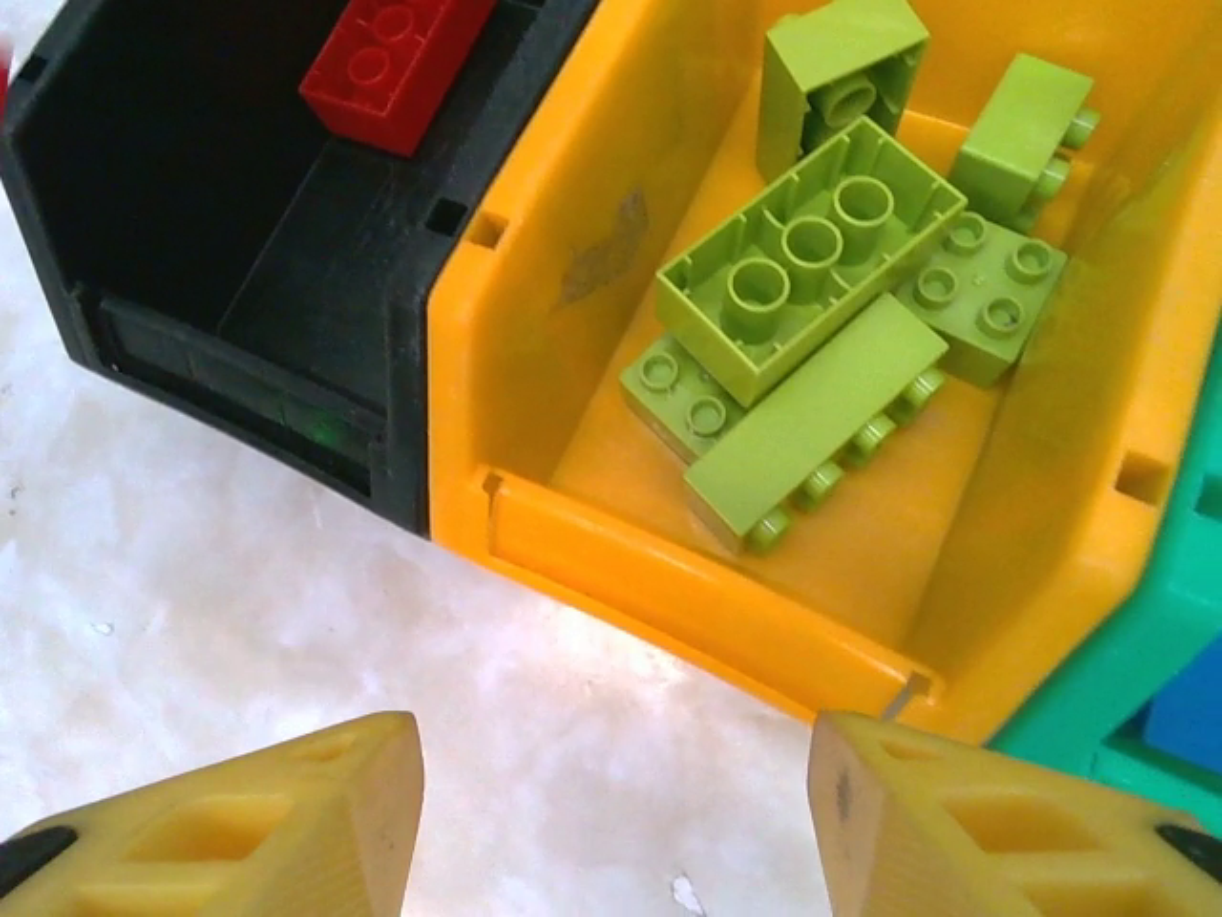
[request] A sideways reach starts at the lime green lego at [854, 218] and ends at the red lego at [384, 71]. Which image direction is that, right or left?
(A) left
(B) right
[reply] A
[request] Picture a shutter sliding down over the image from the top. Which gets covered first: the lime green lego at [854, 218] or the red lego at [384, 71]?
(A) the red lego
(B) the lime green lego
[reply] A
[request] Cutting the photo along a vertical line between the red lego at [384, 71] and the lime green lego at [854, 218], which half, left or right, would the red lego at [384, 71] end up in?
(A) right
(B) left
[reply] B
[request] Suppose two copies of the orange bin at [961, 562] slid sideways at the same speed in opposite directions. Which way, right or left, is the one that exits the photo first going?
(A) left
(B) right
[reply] B
